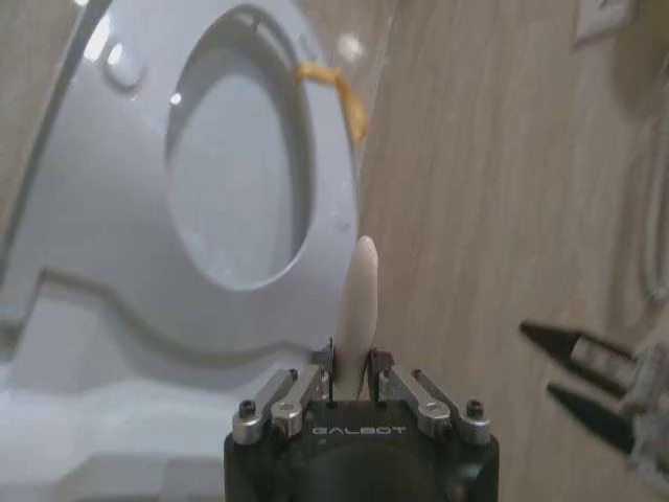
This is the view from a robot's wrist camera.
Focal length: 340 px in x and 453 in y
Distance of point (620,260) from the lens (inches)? Point (620,260) sits about 19.8 inches away.
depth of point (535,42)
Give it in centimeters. Point (535,42) sits about 69.8 centimeters away.
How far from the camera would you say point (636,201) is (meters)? It's roughly 0.505 meters from the lens.
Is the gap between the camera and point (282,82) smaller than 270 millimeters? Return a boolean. false
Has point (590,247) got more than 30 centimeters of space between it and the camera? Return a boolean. true
